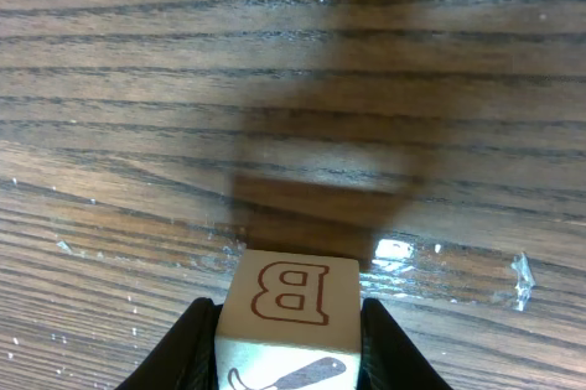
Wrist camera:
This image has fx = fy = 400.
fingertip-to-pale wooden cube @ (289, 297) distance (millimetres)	12
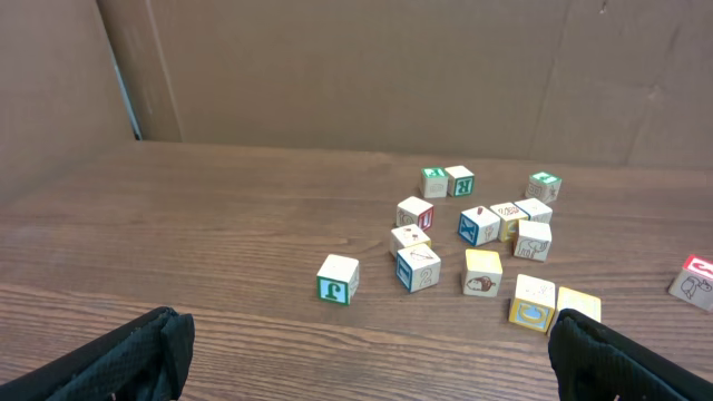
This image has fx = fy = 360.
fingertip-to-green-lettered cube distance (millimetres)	219
